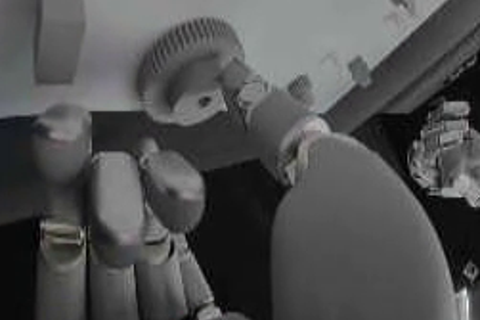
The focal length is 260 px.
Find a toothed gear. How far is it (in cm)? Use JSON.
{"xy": [176, 81], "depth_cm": 11.7}
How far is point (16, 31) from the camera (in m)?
0.070
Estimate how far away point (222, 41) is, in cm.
11.5
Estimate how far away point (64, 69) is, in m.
0.064
